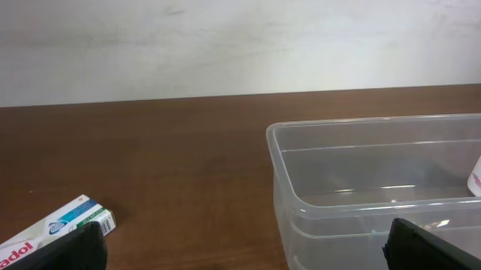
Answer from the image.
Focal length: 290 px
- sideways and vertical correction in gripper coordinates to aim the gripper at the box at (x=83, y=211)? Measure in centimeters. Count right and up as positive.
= (-17.2, -13.4)
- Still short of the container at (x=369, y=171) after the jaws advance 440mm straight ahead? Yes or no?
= no
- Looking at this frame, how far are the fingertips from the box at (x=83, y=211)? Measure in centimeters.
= 27.3
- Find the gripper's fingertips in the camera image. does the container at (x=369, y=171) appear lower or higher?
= higher
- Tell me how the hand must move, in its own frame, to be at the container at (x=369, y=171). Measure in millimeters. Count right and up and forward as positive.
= (143, -122, 221)
